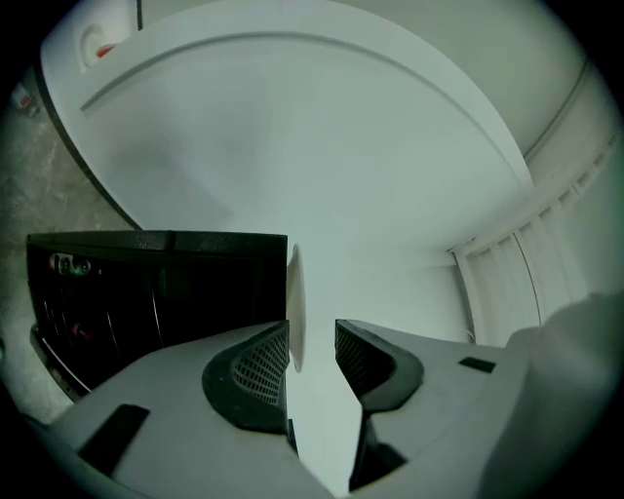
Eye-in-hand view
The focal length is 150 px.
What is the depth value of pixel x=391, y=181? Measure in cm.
52.7
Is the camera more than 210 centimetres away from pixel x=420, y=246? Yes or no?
No.
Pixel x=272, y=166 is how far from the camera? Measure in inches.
17.8
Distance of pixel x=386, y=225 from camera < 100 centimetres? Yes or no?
Yes.
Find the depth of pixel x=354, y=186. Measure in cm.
55.2
